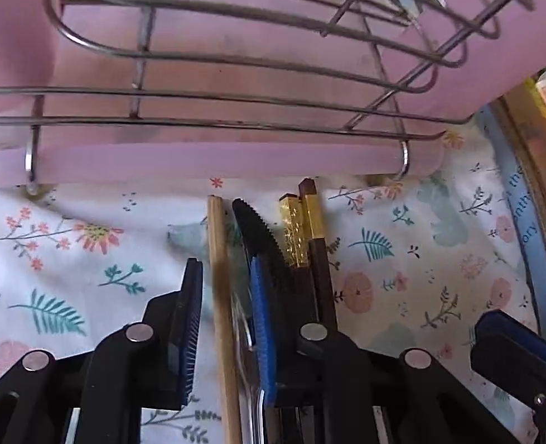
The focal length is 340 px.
**Estimate the distance that separates pixel 51,138 and pixel 210,304. In centimetres, please. A rough figure will do. Say it as you would aloud.**
nine centimetres

**how far away is pixel 326,57 from the camera in this shot
In centimetres, please. A rough figure will do. Say it as you would aloud.**
seventeen centimetres

**How far does the camera sit from pixel 51,138, in centimetres? A rough figure will do. Say it as you would aloud.**
ten centimetres

**For this image, determine the depth of pixel 297,87. In centimetres, please. A rough figure will do. Say it as you would aloud.**
fifteen centimetres

**How much distance separates the camera from pixel 74,326, in centimetres? A rough figure will do. Say it as you would aloud.**
twelve centimetres

**What's the distance to pixel 455,400 from the camera position, in centimetres? A rough figure will do. Say it as you would aloud.**
six centimetres

**I want to know how far pixel 210,304 is from the camera. In centimetres, please. A rough figure will do. Say it as you would aloud.**
fourteen centimetres

